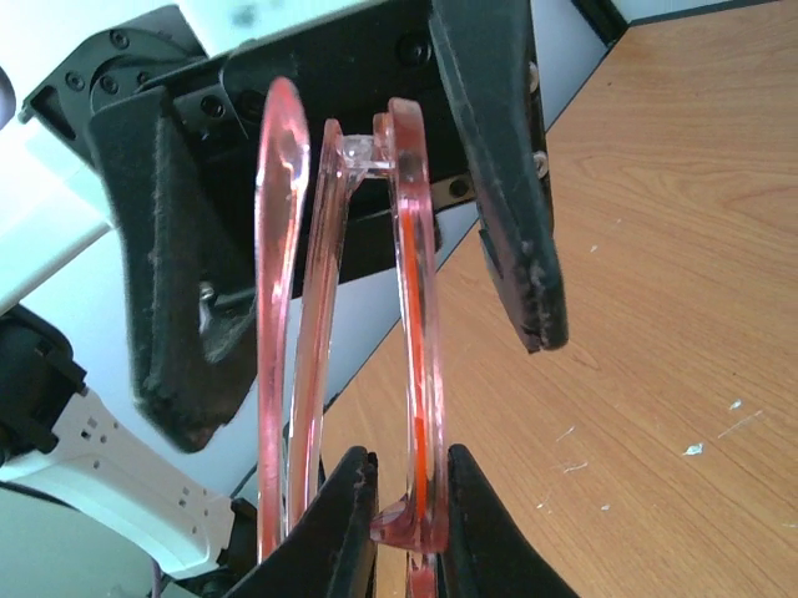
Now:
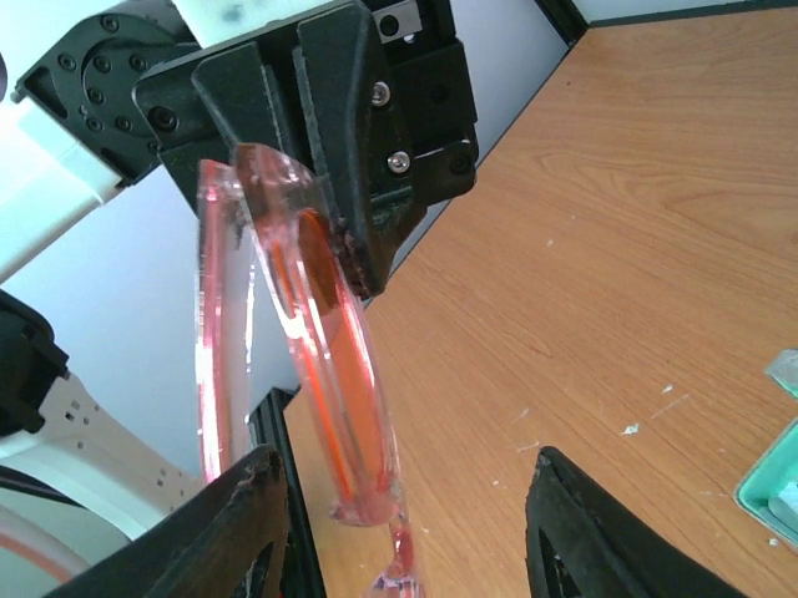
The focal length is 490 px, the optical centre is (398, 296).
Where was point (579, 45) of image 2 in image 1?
[619, 45]
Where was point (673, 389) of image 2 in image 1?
[743, 405]
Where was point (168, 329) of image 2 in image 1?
hidden
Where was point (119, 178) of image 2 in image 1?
moved
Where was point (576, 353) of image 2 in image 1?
[627, 365]
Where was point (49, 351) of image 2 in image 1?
moved
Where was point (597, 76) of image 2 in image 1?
[641, 74]
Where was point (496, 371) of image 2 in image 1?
[538, 385]
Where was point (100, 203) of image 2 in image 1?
moved
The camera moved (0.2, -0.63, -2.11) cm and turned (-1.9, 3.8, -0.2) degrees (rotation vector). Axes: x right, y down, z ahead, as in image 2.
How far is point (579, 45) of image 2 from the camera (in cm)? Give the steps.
Match in image 1: (619, 45)
Lens distortion: small
Corrected for the turn = (619, 45) rotated by (1.9, -3.8, 0.2) degrees = (585, 32)
Parallax in y = 32 - 45 = -13 px
Pixels from centre = 32 - 296 = -264 px
Depth = (focal length × move down - pixels from centre × move ahead) / parallax = (490 × (-0.63) - (-264) × (-2.11)) / (-13) = (-308.7 - 557.04) / (-13) = -865.74 / (-13) = 66.6 cm
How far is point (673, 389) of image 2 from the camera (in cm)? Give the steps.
Match in image 1: (743, 405)
Lens distortion: small
Corrected for the turn = (743, 405) rotated by (1.9, -3.8, 0.2) degrees = (694, 385)
Parallax in x = 694 - 673 = 21 px
Pixels from centre = 694 - 398 = 296 px
Depth = (focal length × move right - pixels from centre × move ahead) / parallax = (490 × 0.2 - 296 × (-2.11)) / 21 = (98 - (-624.56)) / 21 = 722.56 / 21 = 34.4 cm
